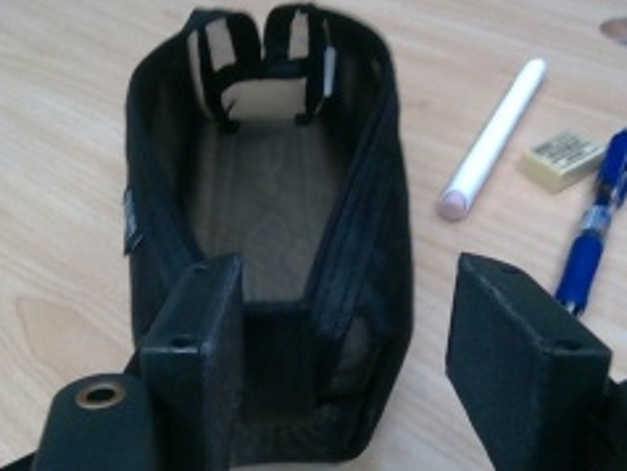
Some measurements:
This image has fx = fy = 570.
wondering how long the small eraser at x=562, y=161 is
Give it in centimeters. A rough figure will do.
That's around 4 cm.

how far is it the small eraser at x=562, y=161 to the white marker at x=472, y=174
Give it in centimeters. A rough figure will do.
That's roughly 4 cm.

